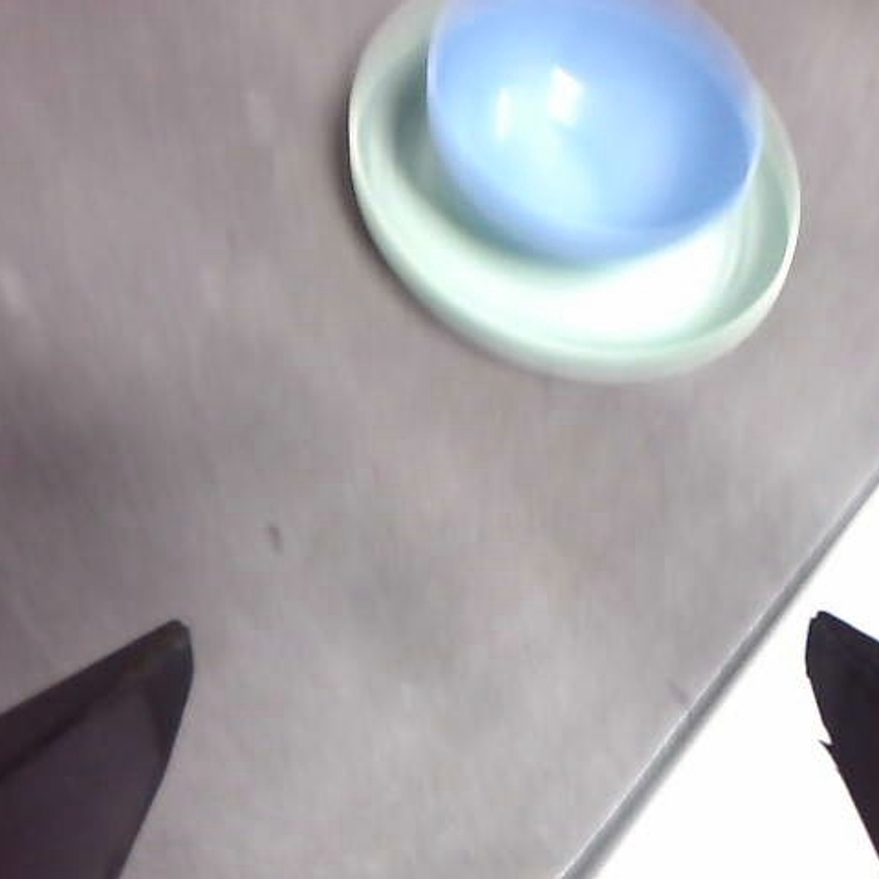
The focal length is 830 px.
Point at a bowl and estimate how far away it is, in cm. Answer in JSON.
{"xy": [597, 114], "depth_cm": 38.0}
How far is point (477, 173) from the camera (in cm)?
31.0
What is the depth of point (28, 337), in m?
0.298
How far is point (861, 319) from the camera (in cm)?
39.2
